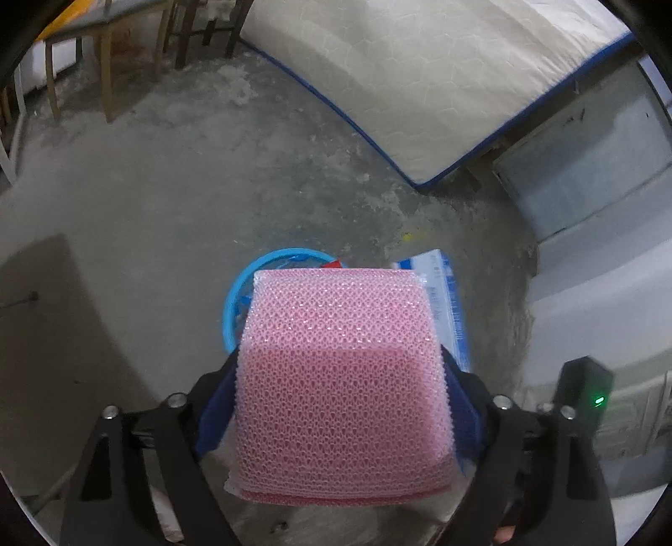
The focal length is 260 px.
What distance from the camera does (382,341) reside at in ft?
0.316

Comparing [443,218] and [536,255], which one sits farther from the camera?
[536,255]

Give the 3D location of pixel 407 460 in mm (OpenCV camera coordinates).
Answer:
(23, 58, 67)

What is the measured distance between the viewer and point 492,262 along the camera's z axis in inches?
45.70

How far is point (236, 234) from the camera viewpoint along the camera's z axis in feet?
1.965

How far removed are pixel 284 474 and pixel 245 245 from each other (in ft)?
1.957

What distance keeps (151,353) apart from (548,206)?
8.672 ft

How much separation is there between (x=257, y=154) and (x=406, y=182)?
0.612 metres

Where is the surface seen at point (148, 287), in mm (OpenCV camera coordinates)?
(-418, 12, 463)

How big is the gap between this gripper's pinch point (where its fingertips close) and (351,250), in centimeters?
62.7

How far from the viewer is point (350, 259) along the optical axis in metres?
0.730

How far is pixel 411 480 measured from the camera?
63mm

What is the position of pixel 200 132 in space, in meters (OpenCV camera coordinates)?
(-0.429, -0.474, 0.634)

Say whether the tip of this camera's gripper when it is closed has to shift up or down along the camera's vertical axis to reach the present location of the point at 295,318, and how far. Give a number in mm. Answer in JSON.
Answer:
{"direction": "up", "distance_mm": 20}

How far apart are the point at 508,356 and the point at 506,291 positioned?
348 mm

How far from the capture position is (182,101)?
63.2cm

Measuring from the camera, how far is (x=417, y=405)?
3.08 inches

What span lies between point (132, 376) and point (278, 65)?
4.459 feet

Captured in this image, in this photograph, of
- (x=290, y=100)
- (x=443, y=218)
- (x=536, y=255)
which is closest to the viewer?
(x=290, y=100)

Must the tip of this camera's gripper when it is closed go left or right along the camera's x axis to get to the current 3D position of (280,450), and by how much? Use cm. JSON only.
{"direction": "left", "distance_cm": 1.8}

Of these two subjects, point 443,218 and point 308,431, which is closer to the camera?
point 308,431

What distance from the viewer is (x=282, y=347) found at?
93 millimetres

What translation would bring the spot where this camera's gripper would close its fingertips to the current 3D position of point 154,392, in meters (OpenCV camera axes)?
(-0.376, 0.194, 0.272)

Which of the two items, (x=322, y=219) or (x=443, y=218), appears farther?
(x=443, y=218)

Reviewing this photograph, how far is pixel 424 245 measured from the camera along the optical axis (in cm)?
91.2

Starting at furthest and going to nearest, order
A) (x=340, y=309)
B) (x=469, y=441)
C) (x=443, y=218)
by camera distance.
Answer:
(x=443, y=218) > (x=340, y=309) > (x=469, y=441)

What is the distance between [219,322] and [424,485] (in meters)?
0.539
